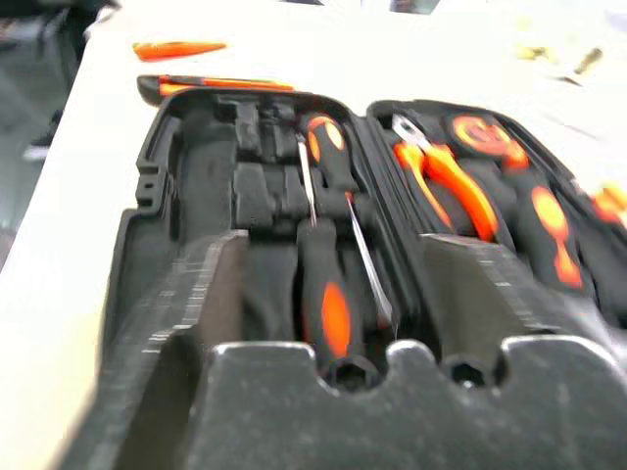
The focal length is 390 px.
From this vantage point, how far off is the spot at pixel (184, 295)? Answer: 7.1cm
Taking the spot at pixel (276, 166) as the closer one, how much farther is the spot at pixel (225, 38)? Answer: 18.0cm
How far does the spot at pixel (406, 168) lie from the point of view of this shot? Answer: 25.4cm
I'd like the distance from the camera to the spot at pixel (45, 187). Answer: 23.7cm
